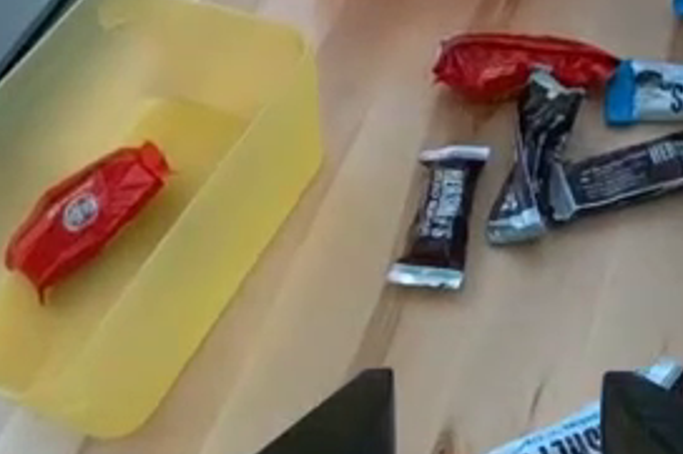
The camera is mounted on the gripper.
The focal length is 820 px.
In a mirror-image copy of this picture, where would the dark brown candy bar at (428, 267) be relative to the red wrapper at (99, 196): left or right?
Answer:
left
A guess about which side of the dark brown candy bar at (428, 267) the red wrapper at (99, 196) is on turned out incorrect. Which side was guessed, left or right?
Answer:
right
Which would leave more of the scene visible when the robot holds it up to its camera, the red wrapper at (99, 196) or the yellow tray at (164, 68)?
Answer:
the red wrapper
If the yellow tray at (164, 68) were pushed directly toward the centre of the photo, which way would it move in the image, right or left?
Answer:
right
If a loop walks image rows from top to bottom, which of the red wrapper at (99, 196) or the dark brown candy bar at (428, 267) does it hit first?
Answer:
the red wrapper
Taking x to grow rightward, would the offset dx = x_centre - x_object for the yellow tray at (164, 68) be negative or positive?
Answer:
positive
